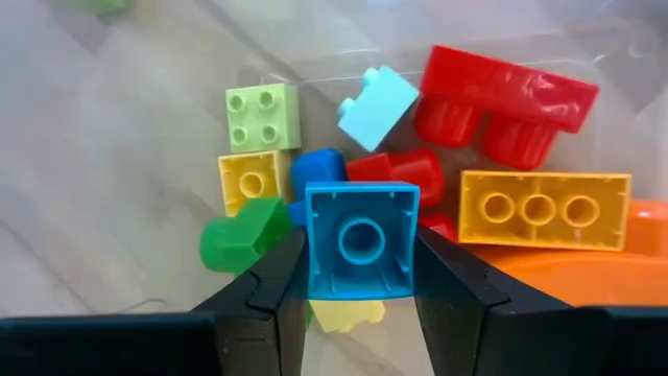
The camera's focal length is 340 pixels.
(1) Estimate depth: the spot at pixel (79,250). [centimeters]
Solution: Approximately 22.9 centimeters
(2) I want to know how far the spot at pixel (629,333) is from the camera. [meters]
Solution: Approximately 0.035 meters
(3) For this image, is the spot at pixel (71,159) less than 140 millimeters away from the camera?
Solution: No
